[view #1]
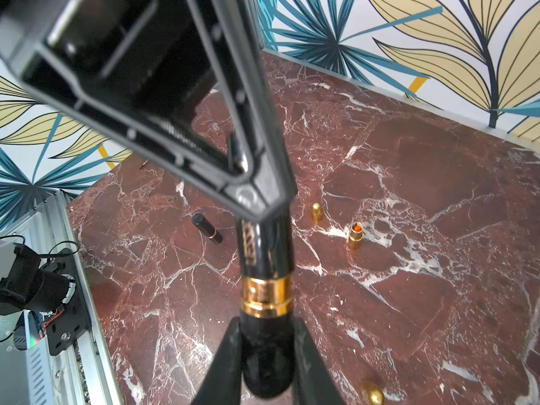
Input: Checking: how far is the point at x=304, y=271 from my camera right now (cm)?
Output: The depth of the point at x=304, y=271 is 36.6 cm.
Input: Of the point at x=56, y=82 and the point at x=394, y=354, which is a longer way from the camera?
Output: Checking the point at x=56, y=82 against the point at x=394, y=354, the farther from the camera turns out to be the point at x=394, y=354.
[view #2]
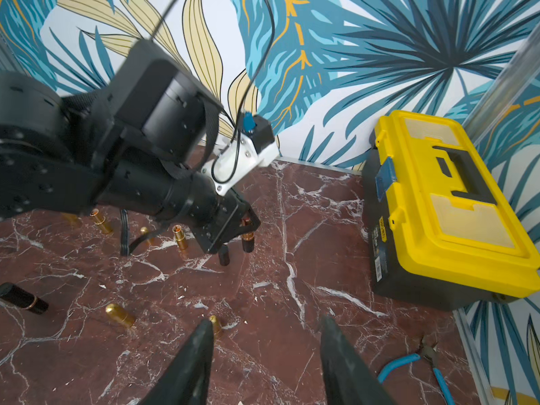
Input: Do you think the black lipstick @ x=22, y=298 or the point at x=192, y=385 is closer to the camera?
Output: Of the black lipstick @ x=22, y=298 and the point at x=192, y=385, the one in front from the camera's view is the point at x=192, y=385.
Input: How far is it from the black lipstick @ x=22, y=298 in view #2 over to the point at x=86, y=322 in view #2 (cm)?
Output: Measured in 3D, the distance from the black lipstick @ x=22, y=298 in view #2 to the point at x=86, y=322 in view #2 is 9.4 cm.
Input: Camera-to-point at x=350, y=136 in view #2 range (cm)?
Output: Looking through the camera, the point at x=350, y=136 in view #2 is about 61.2 cm away.
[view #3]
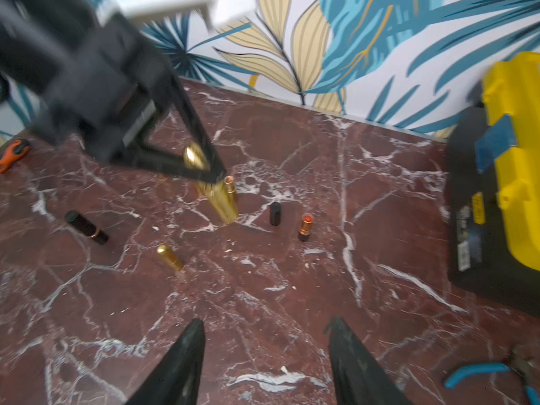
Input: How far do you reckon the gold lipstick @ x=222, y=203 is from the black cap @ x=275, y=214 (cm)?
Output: distance from the gold lipstick @ x=222, y=203 to the black cap @ x=275, y=214 is roughly 19.6 cm
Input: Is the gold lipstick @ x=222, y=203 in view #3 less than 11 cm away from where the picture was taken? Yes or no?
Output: No.
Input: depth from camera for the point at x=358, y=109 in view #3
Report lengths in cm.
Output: The scene depth at the point at x=358, y=109 in view #3 is 58.2 cm.
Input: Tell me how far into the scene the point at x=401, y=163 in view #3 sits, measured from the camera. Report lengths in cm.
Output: The estimated depth of the point at x=401, y=163 in view #3 from the camera is 49.4 cm.
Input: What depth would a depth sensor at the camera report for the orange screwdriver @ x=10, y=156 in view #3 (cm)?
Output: Measured from the camera, the orange screwdriver @ x=10, y=156 in view #3 is 48.3 cm away.
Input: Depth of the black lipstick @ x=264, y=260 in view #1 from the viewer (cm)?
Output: From where the picture was taken, the black lipstick @ x=264, y=260 in view #1 is about 7.8 cm away.
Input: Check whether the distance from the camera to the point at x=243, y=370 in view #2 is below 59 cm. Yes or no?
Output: Yes.
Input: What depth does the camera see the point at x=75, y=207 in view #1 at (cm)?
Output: The point at x=75, y=207 in view #1 is at a depth of 56.9 cm.
